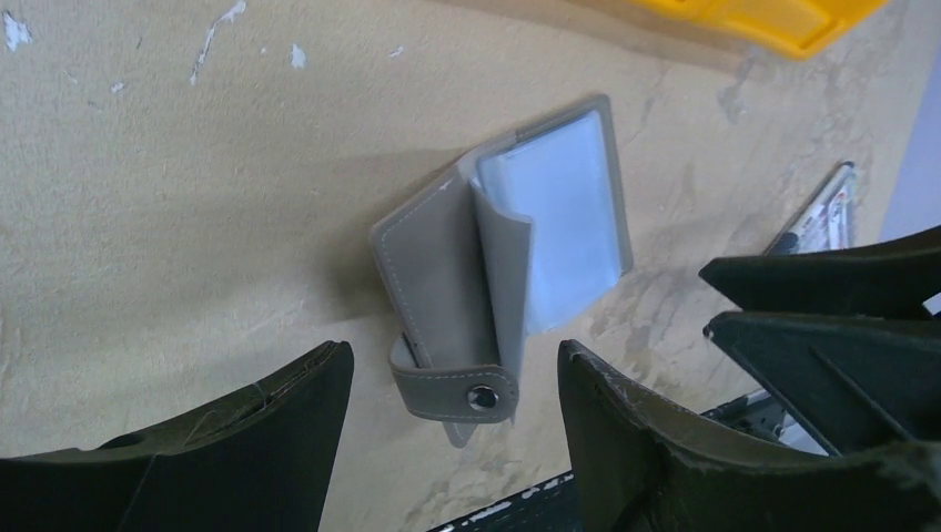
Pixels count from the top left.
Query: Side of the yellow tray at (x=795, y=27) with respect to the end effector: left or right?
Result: right
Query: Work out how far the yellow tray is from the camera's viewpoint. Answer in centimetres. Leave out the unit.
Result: 25.4
